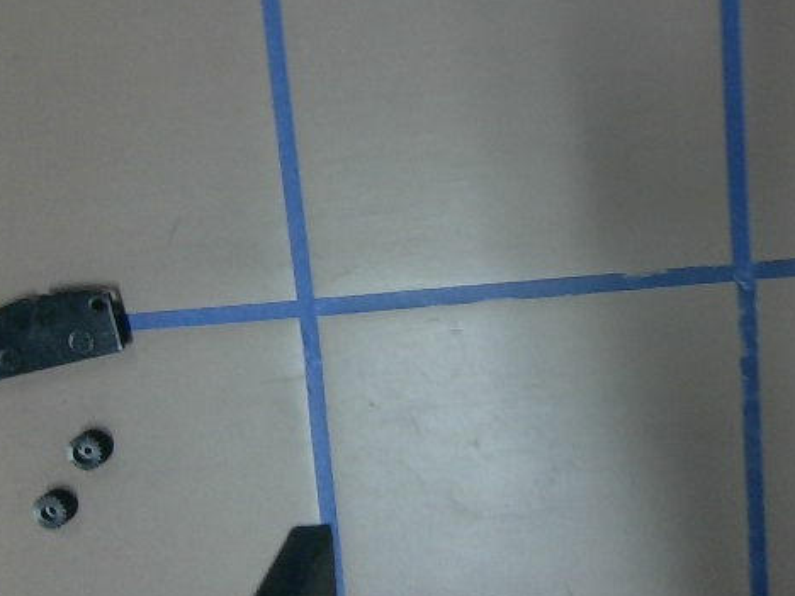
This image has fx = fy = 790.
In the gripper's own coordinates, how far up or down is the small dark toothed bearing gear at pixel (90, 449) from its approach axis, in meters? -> down 0.087
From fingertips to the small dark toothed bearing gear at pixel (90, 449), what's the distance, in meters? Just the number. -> 0.393
